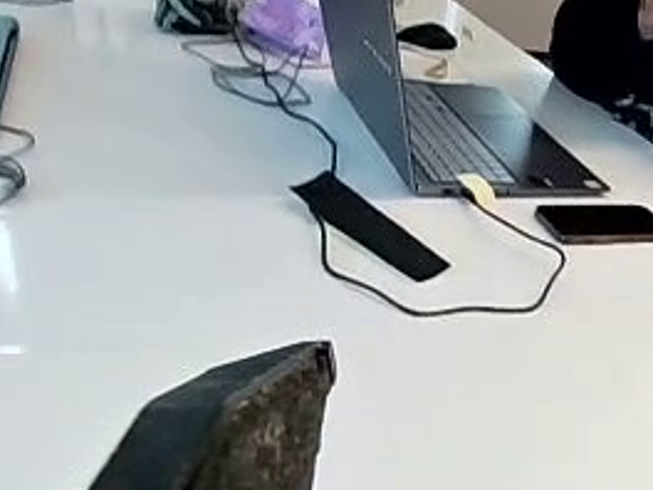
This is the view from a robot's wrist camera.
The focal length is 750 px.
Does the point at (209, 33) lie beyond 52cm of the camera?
yes

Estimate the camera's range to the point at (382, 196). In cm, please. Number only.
68.2

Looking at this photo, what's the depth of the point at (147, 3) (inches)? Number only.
44.6

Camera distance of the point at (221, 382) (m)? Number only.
0.082

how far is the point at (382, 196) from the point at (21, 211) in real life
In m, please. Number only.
0.279

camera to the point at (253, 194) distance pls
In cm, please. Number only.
65.9

